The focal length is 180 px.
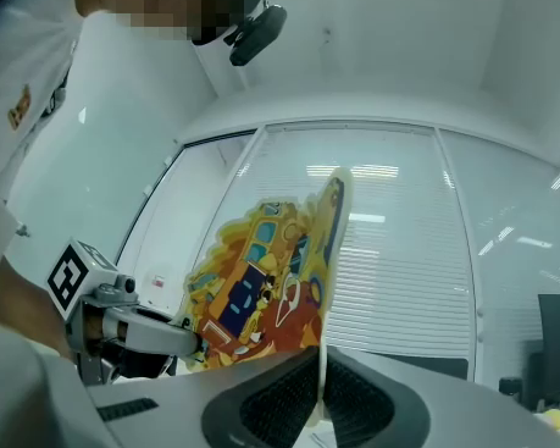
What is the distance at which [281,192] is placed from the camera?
995 mm

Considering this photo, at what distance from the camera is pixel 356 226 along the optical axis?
749 mm

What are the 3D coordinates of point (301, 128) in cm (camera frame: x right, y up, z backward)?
(14.2, 71.3, -132.9)

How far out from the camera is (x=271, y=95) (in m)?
1.80

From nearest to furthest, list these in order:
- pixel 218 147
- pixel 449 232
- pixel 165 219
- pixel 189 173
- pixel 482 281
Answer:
pixel 482 281, pixel 449 232, pixel 165 219, pixel 189 173, pixel 218 147

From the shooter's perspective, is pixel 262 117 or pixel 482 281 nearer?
pixel 482 281

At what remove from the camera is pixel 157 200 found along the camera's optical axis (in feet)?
6.12

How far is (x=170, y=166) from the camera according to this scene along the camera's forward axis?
171.6 centimetres

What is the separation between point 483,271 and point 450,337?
32.1 centimetres

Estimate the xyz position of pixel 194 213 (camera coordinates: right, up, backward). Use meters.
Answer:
(-1.065, 0.154, -2.302)

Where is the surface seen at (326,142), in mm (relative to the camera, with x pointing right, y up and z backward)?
(283, 541, -1153)

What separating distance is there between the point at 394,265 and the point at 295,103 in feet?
5.20

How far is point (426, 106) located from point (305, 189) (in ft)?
4.45

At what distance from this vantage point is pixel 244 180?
1.15 m

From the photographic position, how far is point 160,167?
162.6 centimetres

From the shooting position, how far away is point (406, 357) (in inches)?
15.27

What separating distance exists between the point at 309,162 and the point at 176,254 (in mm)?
1807

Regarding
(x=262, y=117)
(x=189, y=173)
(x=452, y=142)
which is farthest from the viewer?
(x=189, y=173)

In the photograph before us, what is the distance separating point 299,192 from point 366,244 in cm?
44.1

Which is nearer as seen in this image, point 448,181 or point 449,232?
point 449,232

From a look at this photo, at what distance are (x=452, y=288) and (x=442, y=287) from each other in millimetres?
43

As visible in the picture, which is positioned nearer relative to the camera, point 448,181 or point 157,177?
point 448,181

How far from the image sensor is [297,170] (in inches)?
41.79
